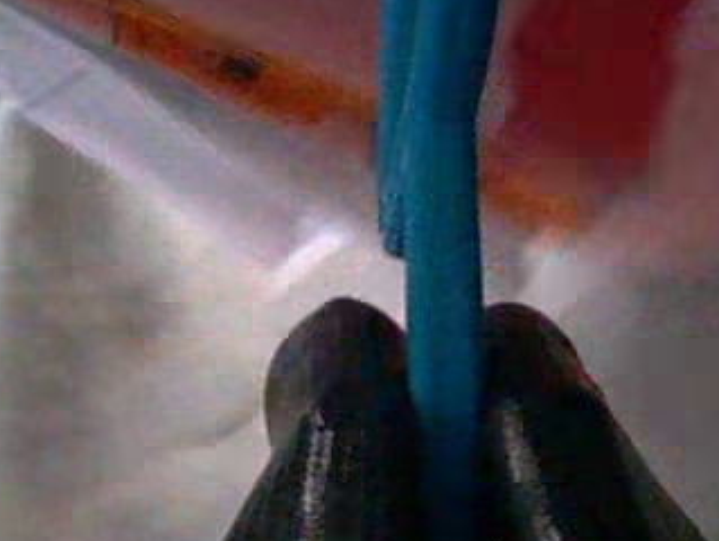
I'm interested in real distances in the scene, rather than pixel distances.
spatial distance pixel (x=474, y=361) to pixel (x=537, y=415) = 8 mm
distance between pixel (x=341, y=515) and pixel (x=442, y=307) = 21 mm
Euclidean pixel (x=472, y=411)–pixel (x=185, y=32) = 302 mm
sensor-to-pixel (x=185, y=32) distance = 346 mm
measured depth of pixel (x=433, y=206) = 78 mm
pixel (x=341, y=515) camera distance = 62 mm
